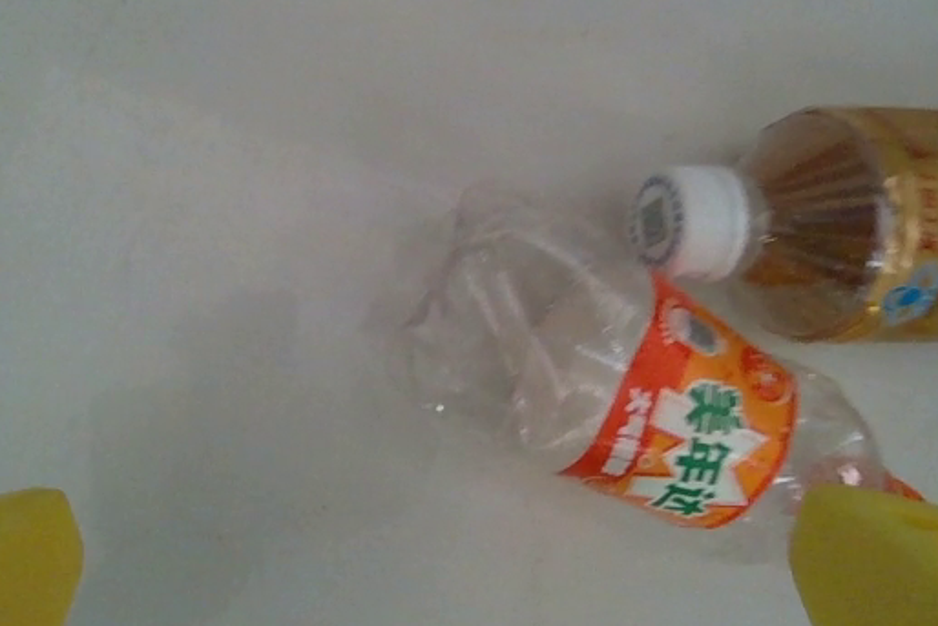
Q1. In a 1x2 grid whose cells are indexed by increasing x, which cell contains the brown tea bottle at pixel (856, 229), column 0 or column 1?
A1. column 1

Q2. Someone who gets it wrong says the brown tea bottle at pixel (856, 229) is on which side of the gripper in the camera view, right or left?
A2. left

